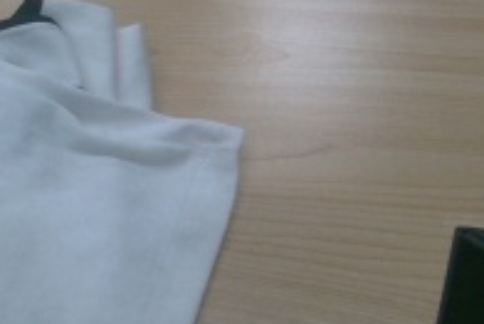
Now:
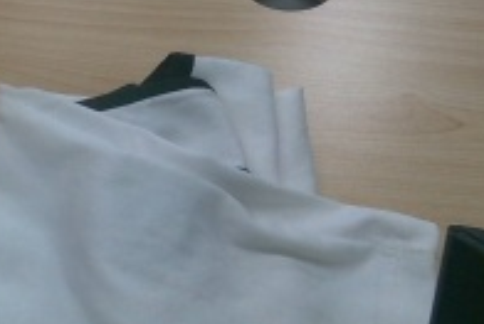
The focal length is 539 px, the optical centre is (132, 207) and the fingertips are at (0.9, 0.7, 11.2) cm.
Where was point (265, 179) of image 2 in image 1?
[100, 96]
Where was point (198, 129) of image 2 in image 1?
[42, 57]
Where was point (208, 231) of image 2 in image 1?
[43, 136]
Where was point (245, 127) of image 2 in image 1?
[86, 55]
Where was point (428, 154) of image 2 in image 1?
[257, 80]
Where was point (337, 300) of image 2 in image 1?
[153, 190]
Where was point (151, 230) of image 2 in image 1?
out of view
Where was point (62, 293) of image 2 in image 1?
out of view
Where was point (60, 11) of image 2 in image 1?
out of view
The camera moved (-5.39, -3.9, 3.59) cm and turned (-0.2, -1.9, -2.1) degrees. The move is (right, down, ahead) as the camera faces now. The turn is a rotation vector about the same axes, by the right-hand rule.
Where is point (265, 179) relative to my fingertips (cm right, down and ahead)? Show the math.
In image 1: (100, 96)
Lens distortion: small
Corrected for the turn = (100, 96) rotated by (0.2, 1.9, 2.1) degrees = (122, 93)
Disparity in x = 122 - 265 = -143 px
Pixels from centre = 122 - 132 = -10 px
Depth = (focal length * move right - pixels from centre * move ahead) / disparity = (539 * (-5.39) - (-10) * 3.59) / (-143) = (-2905.21 - (-35.9)) / (-143) = -2869.31 / (-143) = 20.1 cm
Right of the camera = (x - centre x) * depth / focal length = (265 - 132) * 20.1 / 539 = 5.0 cm
Down from the camera = (y - centre y) * depth / focal length = (179 - 207) * 20.1 / 539 = -1.0 cm
From the fingertips = (right, down, depth) - fingertips = (5.0, -1.0, 20.1) - (0.9, 0.7, 11.2) = (4.1, -1.7, 8.9) cm
Between the fingers? no
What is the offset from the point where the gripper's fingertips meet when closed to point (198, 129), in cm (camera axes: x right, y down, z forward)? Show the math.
In image 1: (42, 57)
Lens distortion: small
Corrected for the turn = (42, 57) rotated by (0.2, 1.9, 2.1) degrees = (66, 53)
Disparity in x = 66 - 198 = -132 px
Pixels from centre = 66 - 132 = -66 px
Depth = (focal length * move right - pixels from centre * move ahead) / disparity = (539 * (-5.39) - (-66) * 3.59) / (-132) = (-2905.21 - (-236.94)) / (-132) = -2668.27 / (-132) = 20.2 cm
Right of the camera = (x - centre x) * depth / focal length = (198 - 132) * 20.2 / 539 = 2.5 cm
Down from the camera = (y - centre y) * depth / focal length = (129 - 207) * 20.2 / 539 = -2.9 cm
From the fingertips = (right, down, depth) - fingertips = (2.5, -2.9, 20.2) - (0.9, 0.7, 11.2) = (1.6, -3.6, 9.0) cm
Between the fingers? no
